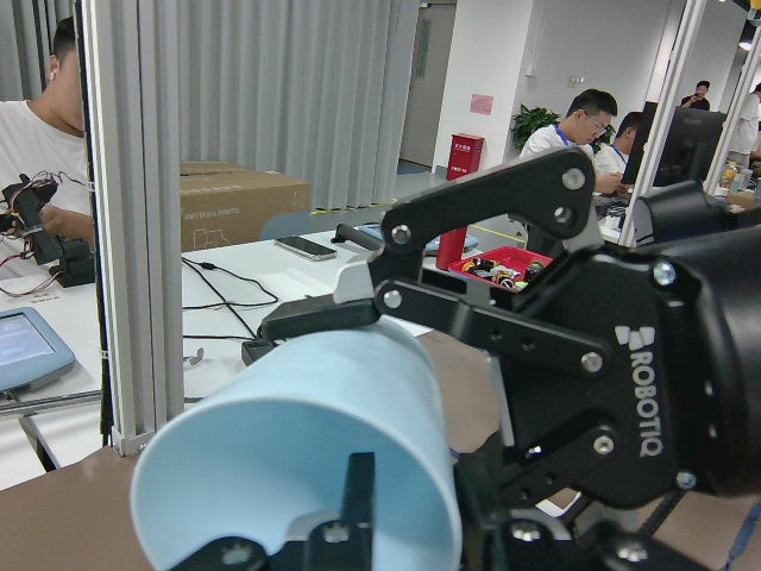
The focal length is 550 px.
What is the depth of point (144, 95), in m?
0.43
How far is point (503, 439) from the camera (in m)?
0.17
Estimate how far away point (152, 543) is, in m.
0.15
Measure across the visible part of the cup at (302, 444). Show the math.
Actual span ≈ 8.1 cm
Edges: (149, 444), (447, 444)
Apparent span = 447 − 149 = 298 px
